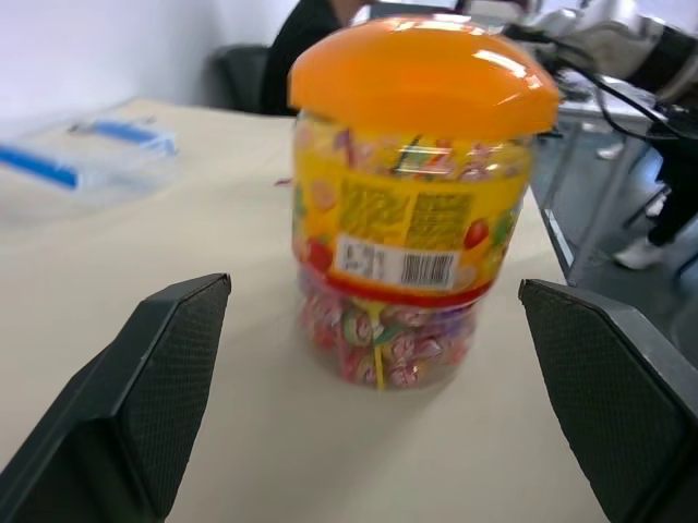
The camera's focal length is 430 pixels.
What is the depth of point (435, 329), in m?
0.232
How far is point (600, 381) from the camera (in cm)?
7.1
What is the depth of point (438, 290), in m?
0.213
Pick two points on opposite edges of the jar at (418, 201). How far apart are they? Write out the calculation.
Physical size ≈ 11.4 cm
Edge pixels: (293, 203), (521, 201)
Apparent size = √((521 - 293)² + (203 - 201)²) = 228 px
